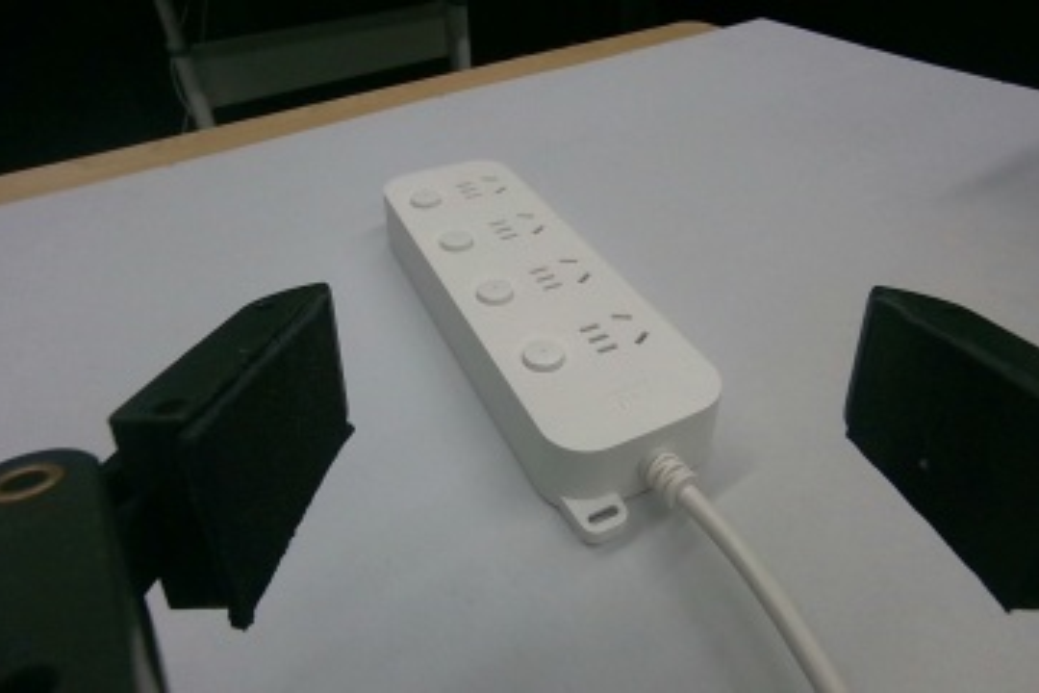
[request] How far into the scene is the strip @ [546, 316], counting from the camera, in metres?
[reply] Close to 0.241 metres.
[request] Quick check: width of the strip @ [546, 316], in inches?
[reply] It's about 3.0 inches across.
